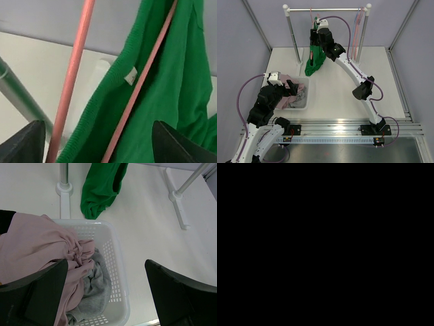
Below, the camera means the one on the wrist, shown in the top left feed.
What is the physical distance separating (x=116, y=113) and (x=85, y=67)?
397 millimetres

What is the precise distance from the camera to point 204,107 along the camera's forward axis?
1.488 feet

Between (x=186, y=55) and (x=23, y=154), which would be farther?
(x=186, y=55)

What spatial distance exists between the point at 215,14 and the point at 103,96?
287 millimetres

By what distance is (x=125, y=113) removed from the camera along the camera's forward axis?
21.7 centimetres

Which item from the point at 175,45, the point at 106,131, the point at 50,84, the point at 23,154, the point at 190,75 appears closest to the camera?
the point at 23,154

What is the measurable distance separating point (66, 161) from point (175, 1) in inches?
5.37

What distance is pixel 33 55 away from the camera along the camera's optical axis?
0.649m

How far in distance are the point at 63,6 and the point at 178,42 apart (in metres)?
0.339

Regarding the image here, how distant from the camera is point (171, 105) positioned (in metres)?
0.290

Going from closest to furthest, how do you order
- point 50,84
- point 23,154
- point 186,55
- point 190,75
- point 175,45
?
point 23,154
point 175,45
point 186,55
point 190,75
point 50,84

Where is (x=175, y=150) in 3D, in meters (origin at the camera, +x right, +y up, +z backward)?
(0.023, -0.024, -0.106)

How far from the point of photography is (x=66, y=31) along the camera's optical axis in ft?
1.977

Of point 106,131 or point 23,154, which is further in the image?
point 106,131

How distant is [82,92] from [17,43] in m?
0.220

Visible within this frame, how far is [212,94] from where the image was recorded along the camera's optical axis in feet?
1.721

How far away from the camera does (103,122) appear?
20.4 cm

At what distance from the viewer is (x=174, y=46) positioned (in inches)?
9.25

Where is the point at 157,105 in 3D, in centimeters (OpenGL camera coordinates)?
(4.1, -2.0, -25.1)

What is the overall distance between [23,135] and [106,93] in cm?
8.7

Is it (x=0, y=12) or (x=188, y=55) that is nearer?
(x=188, y=55)

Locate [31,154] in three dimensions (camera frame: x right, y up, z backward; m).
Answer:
(-0.031, -0.029, -0.119)

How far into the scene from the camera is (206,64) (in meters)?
0.347
